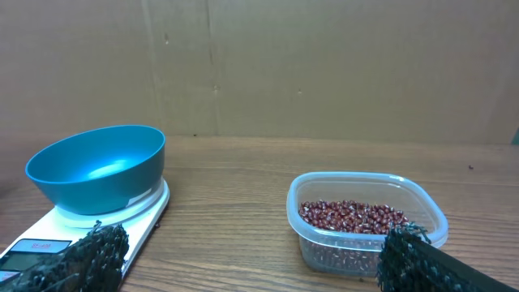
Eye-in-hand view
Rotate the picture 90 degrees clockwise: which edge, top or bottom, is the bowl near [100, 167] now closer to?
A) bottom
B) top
B
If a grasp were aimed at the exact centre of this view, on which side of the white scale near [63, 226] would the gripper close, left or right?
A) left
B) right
B
